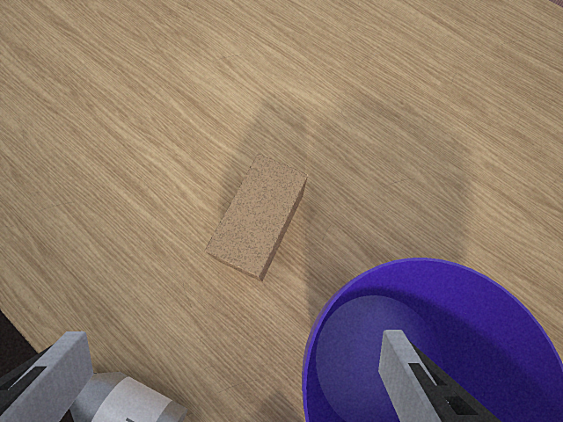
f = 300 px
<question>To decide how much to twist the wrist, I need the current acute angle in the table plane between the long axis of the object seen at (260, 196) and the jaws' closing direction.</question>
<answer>65 degrees</answer>
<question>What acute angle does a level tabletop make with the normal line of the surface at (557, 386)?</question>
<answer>2 degrees</answer>
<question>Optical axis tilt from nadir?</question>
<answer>18 degrees</answer>
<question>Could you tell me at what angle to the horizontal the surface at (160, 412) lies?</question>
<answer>54 degrees</answer>
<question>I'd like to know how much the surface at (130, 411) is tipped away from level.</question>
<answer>32 degrees</answer>
